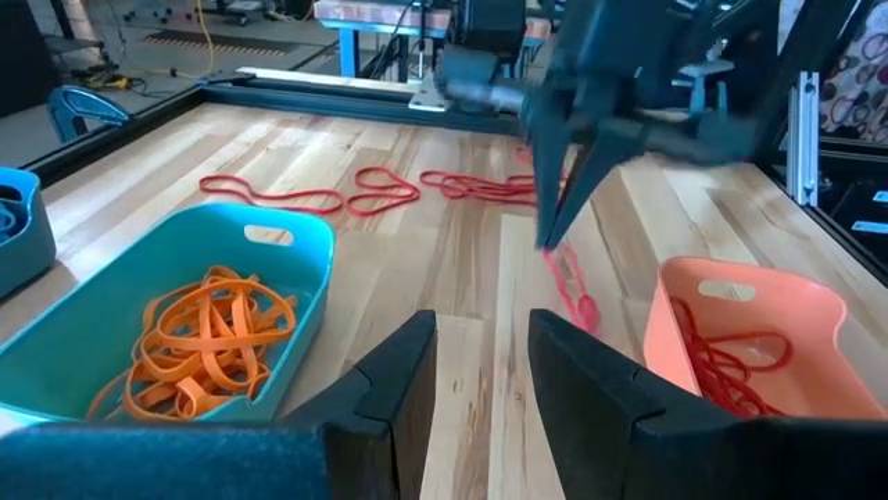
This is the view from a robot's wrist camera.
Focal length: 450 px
Which horizontal and vertical shift centers the end effector on the orange basket at x=815, y=388, in inches? Leave out the unit. Count right and down as positive.
=> (+7.7, +4.0)
What direction, left or right, puts the gripper in line with the teal basket at x=25, y=234?
=> left
Please estimate how far the orange basket at x=815, y=388 lies ahead of the gripper tips along its pointing axis. Use inches. Leave out the unit.
=> 4.4
Report the depth value at the teal basket at x=25, y=234. Use inches. Leave out the unit.
=> 11.1
